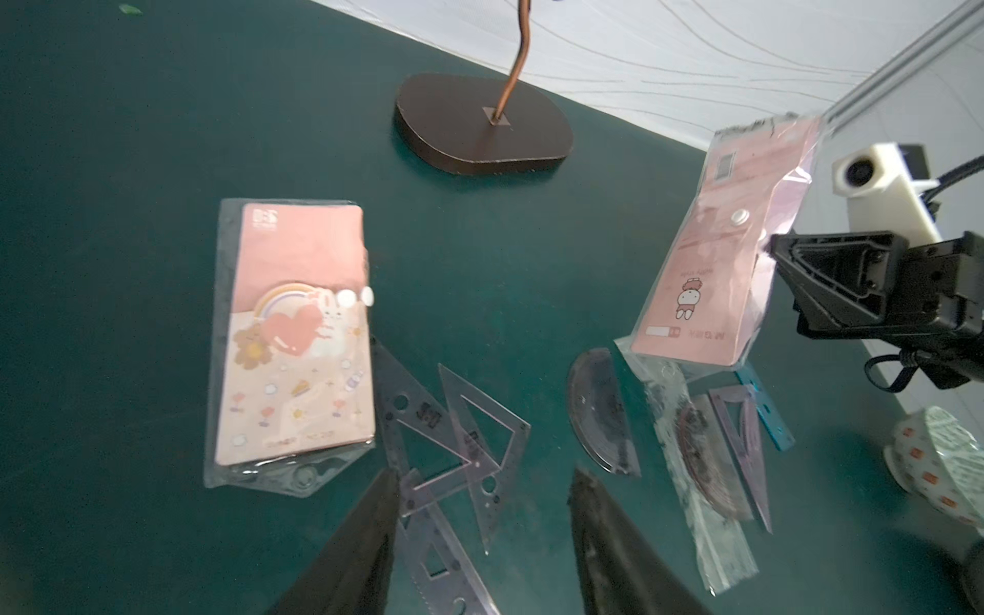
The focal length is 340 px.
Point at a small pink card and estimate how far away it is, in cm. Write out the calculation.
Pixel: (299, 370)
Opposite edges: (294, 453), (298, 205)
Span in the image = √((298 - 294)² + (453 - 205)²) = 248 px
Actual span ≈ 15.8 cm
Depth = focal length · actual span / span in the image = 340 · 15.8 / 248 = 21.7 cm
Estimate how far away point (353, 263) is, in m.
0.240
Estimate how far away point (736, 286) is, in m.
0.230
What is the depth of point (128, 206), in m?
0.212
